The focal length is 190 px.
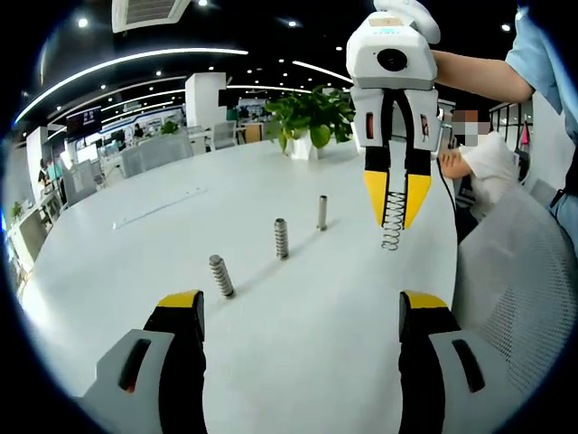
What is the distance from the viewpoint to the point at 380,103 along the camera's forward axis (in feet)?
0.46

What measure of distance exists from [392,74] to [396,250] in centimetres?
23.9

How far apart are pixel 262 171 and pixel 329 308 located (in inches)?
20.38

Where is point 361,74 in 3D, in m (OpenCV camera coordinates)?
(0.054, -0.114, 0.123)

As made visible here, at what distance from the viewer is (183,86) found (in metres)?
4.30

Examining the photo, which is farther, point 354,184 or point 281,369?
point 354,184

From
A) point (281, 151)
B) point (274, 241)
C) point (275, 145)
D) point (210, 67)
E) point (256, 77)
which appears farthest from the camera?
point (256, 77)

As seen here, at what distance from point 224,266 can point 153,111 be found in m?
6.81

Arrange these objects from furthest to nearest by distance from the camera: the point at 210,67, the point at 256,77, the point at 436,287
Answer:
the point at 256,77 > the point at 210,67 > the point at 436,287

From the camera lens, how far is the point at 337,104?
0.60m

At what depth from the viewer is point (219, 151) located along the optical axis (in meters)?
1.04

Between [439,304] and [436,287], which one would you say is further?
[436,287]

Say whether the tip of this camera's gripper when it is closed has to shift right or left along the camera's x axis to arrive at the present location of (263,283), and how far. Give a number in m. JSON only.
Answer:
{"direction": "left", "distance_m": 0.044}

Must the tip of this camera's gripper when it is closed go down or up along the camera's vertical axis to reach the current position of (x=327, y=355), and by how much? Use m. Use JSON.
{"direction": "down", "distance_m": 0.073}

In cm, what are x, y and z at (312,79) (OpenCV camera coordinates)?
(54.1, -445.5, 532.2)

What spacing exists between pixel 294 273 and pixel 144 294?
0.702ft

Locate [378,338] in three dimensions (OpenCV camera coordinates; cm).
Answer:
(8.1, 12.5, 14.5)

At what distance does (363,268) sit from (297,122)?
0.55 m

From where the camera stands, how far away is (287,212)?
0.37m

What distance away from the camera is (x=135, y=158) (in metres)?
0.74

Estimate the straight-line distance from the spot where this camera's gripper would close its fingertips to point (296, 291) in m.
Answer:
0.10

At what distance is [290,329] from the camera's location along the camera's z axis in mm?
164

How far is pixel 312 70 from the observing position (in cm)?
492.0

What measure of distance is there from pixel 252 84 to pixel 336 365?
678.3cm

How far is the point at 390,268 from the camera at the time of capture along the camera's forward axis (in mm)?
230

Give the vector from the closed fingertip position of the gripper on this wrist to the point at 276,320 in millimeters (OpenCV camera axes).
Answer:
(-24, 54, 58)

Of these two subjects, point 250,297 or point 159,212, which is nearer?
point 250,297
